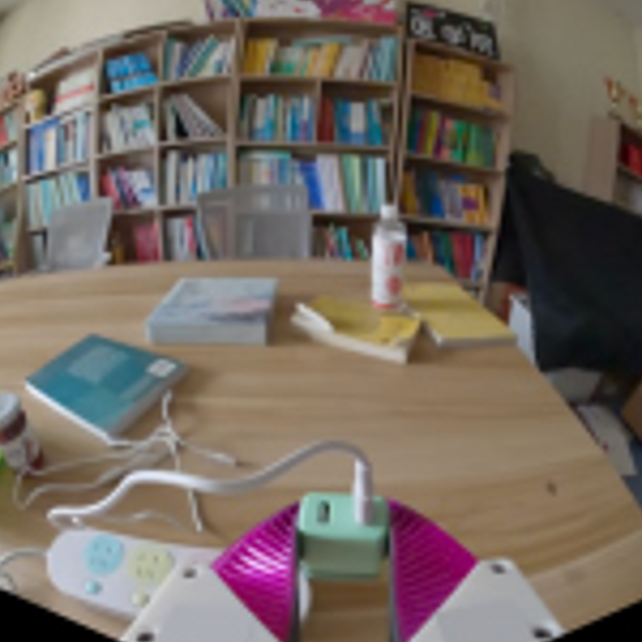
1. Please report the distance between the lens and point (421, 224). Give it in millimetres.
1991 mm.
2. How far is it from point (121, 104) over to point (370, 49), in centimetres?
The distance is about 135.5 cm.
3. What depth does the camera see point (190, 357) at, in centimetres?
Its depth is about 57.0 cm.
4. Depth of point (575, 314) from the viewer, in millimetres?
That's 1509 mm.
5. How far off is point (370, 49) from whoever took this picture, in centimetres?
It's about 157.1 cm away.
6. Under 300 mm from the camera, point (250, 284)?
No
